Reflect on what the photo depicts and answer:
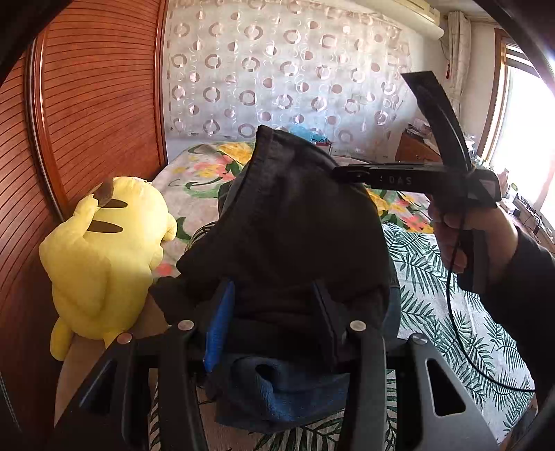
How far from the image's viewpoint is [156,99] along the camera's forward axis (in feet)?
2.42

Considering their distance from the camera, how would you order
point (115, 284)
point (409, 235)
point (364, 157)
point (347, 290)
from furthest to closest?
1. point (364, 157)
2. point (409, 235)
3. point (115, 284)
4. point (347, 290)

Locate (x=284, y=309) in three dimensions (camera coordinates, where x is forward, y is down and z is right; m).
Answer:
(0.116, 0.043, 0.007)

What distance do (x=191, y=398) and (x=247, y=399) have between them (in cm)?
4.6

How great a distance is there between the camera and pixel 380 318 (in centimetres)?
11.1

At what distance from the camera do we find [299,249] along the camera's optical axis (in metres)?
0.14

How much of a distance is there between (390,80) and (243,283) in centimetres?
216.6

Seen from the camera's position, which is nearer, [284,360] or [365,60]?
[284,360]

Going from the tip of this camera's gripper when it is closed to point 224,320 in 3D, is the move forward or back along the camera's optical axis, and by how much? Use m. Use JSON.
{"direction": "back", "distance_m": 0.039}

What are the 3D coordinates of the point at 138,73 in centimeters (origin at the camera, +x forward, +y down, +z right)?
(54.1, -63.2, -52.8)

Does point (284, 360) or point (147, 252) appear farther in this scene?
point (147, 252)

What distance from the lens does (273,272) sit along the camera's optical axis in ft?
0.44

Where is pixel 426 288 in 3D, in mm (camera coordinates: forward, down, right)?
(239, 78, 218)

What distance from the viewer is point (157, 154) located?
0.90 meters

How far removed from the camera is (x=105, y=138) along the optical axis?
477mm

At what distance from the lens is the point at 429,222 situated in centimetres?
85.0

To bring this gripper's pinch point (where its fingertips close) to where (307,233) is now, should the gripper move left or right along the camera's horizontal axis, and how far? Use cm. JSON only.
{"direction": "right", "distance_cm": 2.5}

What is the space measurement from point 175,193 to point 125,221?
0.35 m

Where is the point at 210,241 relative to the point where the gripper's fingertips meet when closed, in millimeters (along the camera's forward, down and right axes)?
(11, -29, -42)

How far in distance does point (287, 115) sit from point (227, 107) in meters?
0.53

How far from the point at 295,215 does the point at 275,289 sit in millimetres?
59

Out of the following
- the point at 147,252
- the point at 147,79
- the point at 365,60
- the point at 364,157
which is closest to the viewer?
the point at 147,252

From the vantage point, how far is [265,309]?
0.12 meters

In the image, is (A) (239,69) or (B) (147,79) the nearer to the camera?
(B) (147,79)

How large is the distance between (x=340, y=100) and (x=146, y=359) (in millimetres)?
2034

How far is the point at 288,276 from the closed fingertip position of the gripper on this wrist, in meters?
0.01

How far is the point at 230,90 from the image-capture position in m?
1.48
